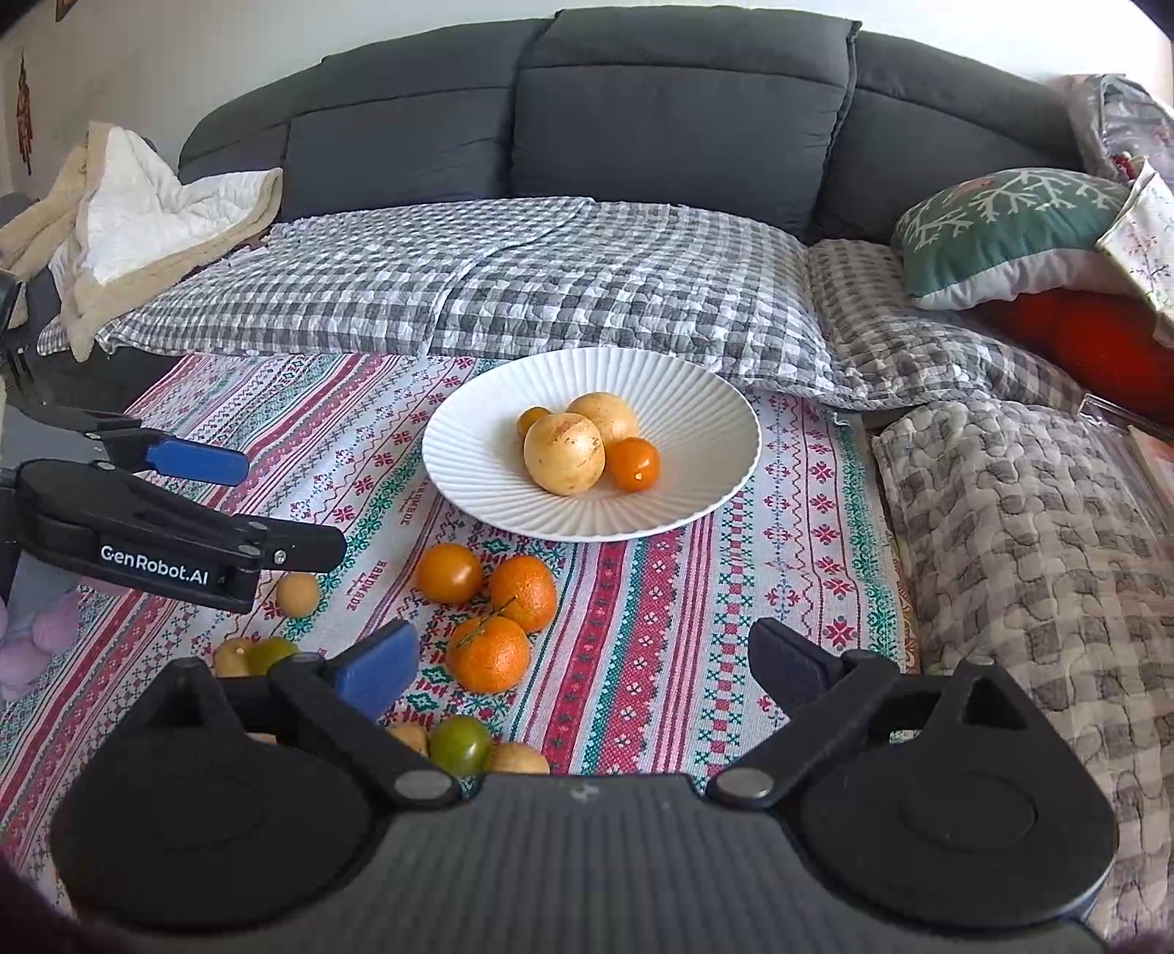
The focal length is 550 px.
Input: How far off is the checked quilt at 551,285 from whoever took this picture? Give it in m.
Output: 0.490
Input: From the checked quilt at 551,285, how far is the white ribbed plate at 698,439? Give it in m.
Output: 0.237
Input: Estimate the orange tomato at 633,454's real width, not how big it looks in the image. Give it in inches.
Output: 1.3
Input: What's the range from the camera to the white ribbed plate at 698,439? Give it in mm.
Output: 353
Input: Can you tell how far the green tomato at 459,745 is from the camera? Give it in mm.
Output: 205
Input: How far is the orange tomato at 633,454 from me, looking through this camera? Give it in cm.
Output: 32.8
